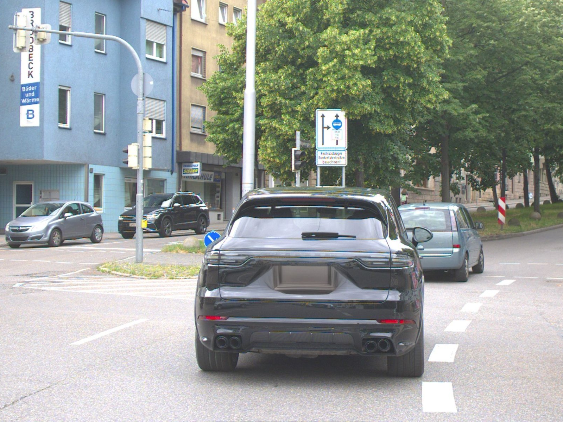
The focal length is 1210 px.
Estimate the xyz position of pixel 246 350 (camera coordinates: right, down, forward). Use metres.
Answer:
(-0.29, 1.14, 9.89)

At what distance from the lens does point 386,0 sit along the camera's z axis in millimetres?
34509

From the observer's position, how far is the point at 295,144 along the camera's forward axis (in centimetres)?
3504

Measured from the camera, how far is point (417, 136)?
36.6 m

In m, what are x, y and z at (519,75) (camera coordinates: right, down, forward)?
(8.37, -4.74, 42.43)

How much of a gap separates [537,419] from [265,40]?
84.3 feet

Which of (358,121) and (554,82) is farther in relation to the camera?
(554,82)

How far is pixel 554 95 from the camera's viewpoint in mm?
48241

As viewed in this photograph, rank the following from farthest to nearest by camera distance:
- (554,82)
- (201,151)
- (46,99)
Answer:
(201,151) → (46,99) → (554,82)

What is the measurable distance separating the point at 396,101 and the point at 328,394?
25816mm

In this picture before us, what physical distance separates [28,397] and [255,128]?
27.7m

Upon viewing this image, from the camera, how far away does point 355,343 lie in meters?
9.36

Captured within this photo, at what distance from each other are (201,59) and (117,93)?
731 centimetres

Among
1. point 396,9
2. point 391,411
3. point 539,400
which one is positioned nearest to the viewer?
point 391,411

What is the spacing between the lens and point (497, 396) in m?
9.81

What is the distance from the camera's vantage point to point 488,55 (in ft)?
131

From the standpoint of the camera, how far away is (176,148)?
5202 cm

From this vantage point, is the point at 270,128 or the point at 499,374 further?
the point at 270,128

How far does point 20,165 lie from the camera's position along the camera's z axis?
4908 centimetres

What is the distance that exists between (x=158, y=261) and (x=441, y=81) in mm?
9870

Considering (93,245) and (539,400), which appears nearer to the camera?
(539,400)

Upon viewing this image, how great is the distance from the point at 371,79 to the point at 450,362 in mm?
27534

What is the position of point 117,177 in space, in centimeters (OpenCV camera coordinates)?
(-676, -137, 4966)
